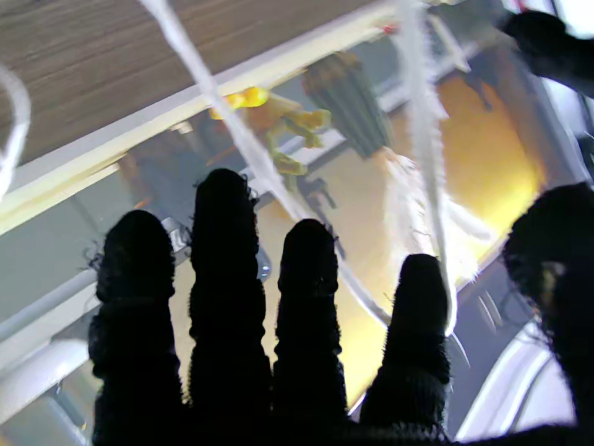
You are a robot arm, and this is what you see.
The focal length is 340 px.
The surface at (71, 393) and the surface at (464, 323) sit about 65.3 centimeters from each other.
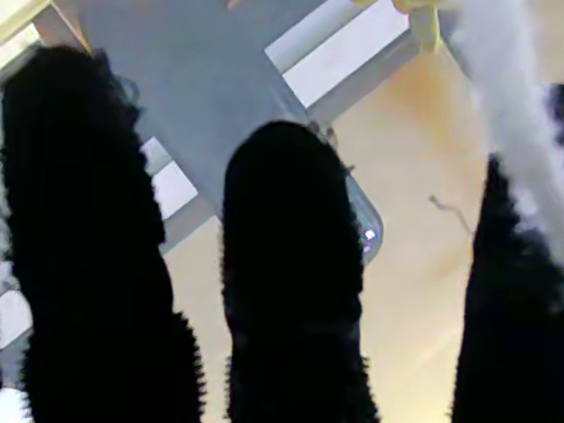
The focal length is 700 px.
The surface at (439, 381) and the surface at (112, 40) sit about 33.5 centimeters from each other.
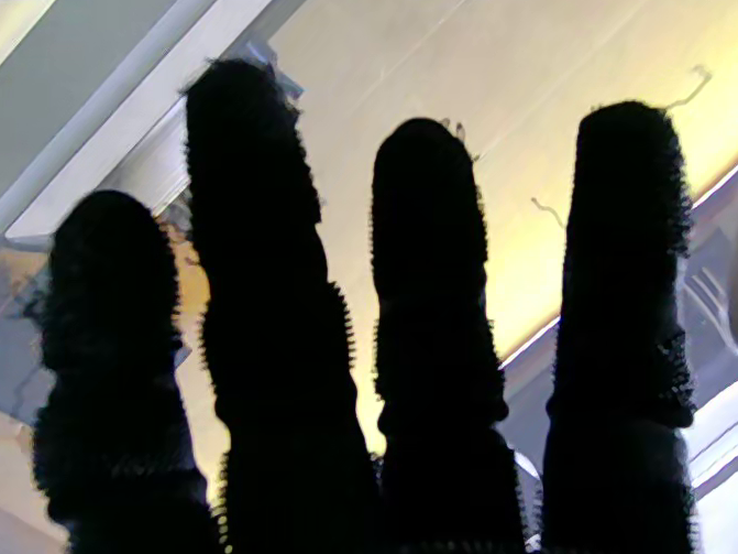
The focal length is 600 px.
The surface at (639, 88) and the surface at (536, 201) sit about 12.9 centimeters from each other.
